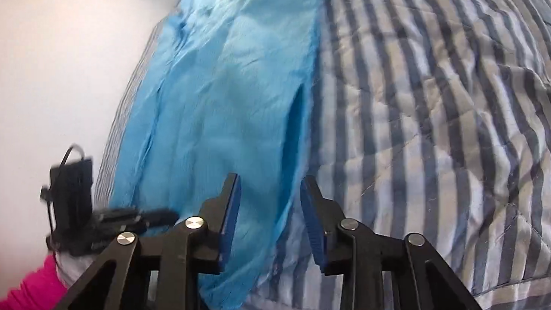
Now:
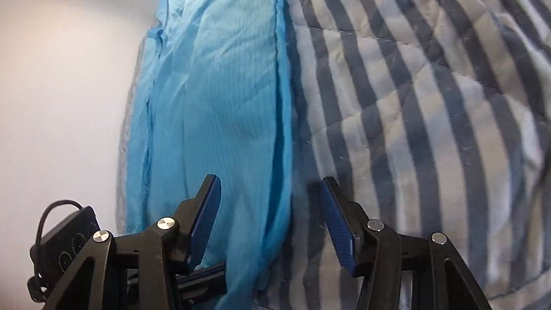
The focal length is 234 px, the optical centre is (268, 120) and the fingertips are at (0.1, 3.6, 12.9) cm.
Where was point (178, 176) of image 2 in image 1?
[187, 169]
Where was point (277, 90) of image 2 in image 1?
[298, 118]
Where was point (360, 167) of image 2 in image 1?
[353, 196]
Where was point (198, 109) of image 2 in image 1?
[219, 111]
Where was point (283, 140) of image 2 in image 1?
[295, 162]
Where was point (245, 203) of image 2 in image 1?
[251, 204]
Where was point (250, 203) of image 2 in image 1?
[257, 205]
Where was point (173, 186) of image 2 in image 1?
[179, 178]
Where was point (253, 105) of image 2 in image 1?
[273, 122]
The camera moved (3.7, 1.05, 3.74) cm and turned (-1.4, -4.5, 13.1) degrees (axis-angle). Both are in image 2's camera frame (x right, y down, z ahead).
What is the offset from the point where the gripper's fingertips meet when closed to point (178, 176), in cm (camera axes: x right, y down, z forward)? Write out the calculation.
Same point in image 1: (187, 169)
Lens distortion: small
Corrected for the turn = (187, 169) rotated by (1.4, 4.5, -13.1) degrees = (219, 177)
Shift in x = 219 - 178 = 41 px
Pixels from centre = 219 - 268 = -49 px
Depth = (focal length · move right - pixels from centre · move ahead) / shift = (234 · 3.7 - (-49) · 3.74) / 41 = (865.8 - (-183.26)) / 41 = 1049.06 / 41 = 25.6 cm
Right of the camera ≈ -10.6 cm
Down from the camera ≈ 6.6 cm
From the fingertips = (right, down, depth) - fingertips = (-10.6, 6.6, 25.6) - (0.1, 3.6, 12.9) = (-10.7, 3.0, 12.7) cm
Would the fingertips close on that exact spot? no
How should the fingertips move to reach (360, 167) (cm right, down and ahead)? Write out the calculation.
Same point in image 1: (353, 196)
Lens distortion: too large to triangulate
Depth by eye ≈ 11.7 cm
Right of the camera ≈ 4.9 cm
Down from the camera ≈ 2.5 cm
From the fingertips = (right, down, depth) - fingertips = (4.9, 2.5, 11.7) - (0.1, 3.6, 12.9) = (4.8, -1.1, -1.2) cm
Would the fingertips close on that exact spot? maybe
